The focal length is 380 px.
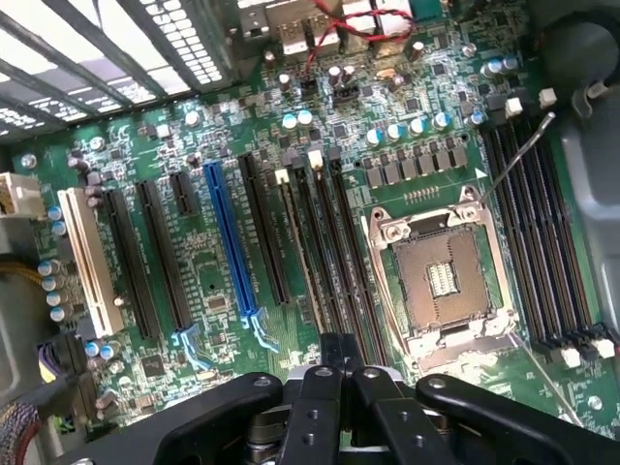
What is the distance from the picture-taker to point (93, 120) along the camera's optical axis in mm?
226

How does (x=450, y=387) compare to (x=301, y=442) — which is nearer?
(x=301, y=442)

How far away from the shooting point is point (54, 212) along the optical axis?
0.218 meters

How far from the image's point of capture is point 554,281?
0.746 feet

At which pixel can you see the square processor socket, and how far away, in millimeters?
[440, 281], 230 millimeters

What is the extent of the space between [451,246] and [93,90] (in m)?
0.214

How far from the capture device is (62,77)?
17.2 centimetres

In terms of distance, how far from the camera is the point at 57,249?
0.222 metres

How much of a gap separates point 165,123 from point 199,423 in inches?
7.42

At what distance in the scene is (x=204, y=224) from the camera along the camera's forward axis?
0.748 ft

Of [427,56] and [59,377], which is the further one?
[427,56]

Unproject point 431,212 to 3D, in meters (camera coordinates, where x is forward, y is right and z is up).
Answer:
(0.223, 0.072, 0.014)

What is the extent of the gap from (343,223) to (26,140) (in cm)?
19.4

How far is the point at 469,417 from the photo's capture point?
0.094 meters

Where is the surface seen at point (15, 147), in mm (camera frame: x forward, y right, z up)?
(224, -175, 53)

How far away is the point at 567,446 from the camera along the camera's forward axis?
76mm

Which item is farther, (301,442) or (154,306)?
(154,306)

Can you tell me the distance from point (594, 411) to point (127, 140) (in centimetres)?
32.9
